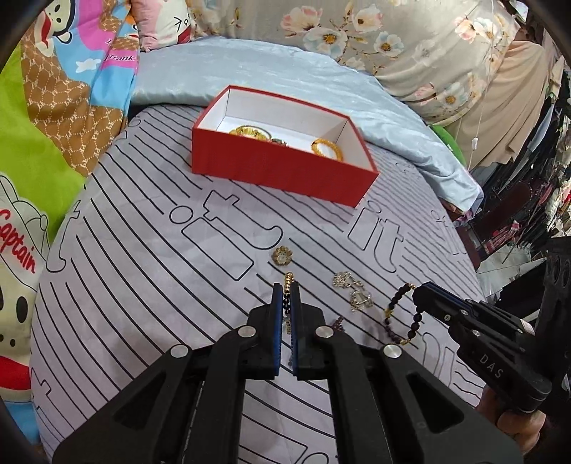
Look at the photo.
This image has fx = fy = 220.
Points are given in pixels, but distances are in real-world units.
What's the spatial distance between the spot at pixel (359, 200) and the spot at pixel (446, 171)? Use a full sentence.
distance from the spot at pixel (359, 200) to the spot at pixel (446, 171) is roughly 0.491m
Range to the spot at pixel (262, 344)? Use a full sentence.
The depth of the spot at pixel (262, 344) is 0.074m.
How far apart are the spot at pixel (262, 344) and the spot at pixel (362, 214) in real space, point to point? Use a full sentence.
The spot at pixel (362, 214) lies at a distance from the spot at pixel (262, 344) of about 0.258m.
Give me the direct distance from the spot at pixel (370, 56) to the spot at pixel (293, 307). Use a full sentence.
The distance of the spot at pixel (370, 56) from the spot at pixel (293, 307) is about 1.320m.
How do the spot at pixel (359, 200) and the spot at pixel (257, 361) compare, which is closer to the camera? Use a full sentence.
When the spot at pixel (359, 200) and the spot at pixel (257, 361) are compared by distance to the camera, the closer is the spot at pixel (257, 361).
